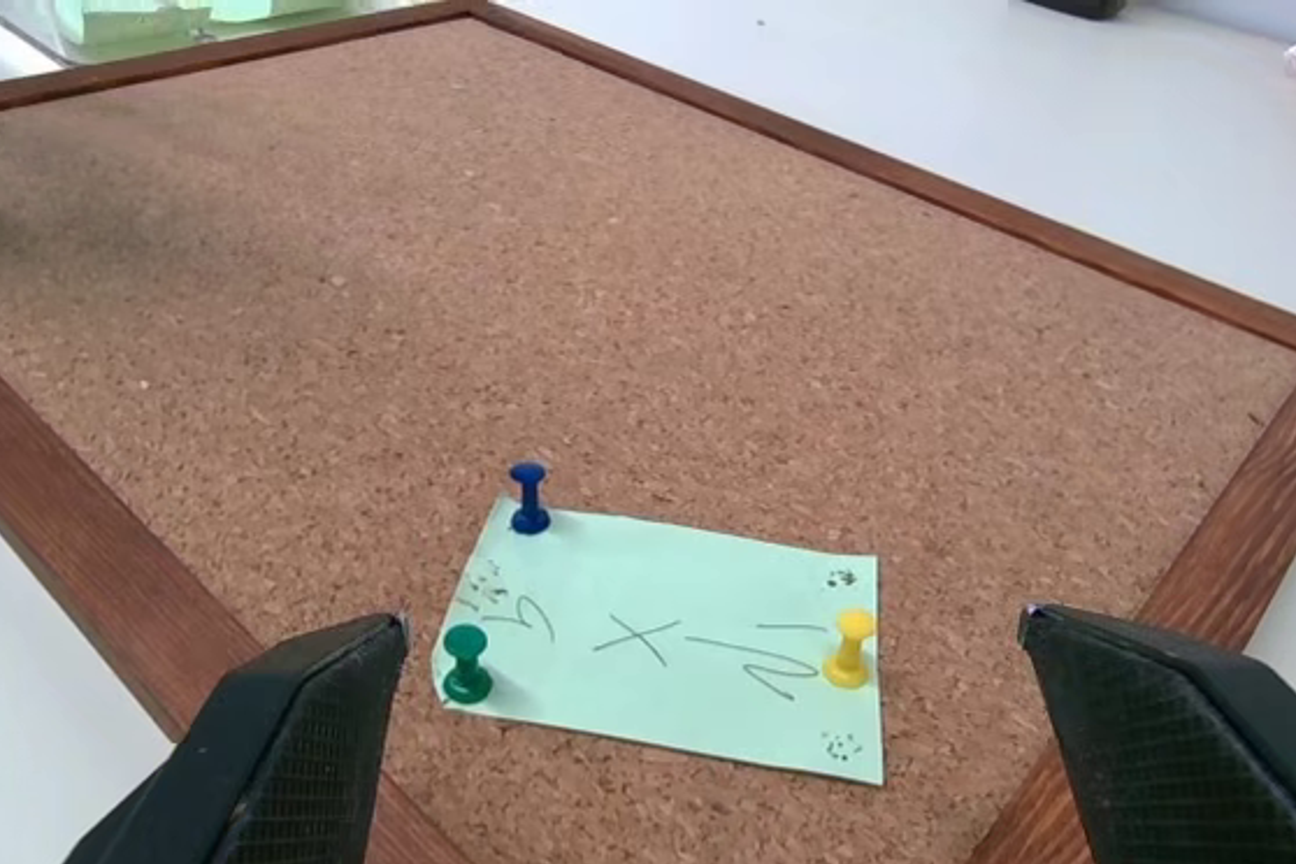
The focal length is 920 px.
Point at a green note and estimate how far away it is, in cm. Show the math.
Position in the image: (672, 637)
Edge pixels: (451, 600), (879, 672)
Size in the image = √((879 - 451)² + (672 - 600)²) = 434 px
True size ≈ 7.6 cm
Distance = focal length · true size / size in the image = 920 · 7.6 / 434 = 16.1 cm
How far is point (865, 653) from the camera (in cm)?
16.1
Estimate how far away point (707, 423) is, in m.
0.205
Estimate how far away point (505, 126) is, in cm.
31.8
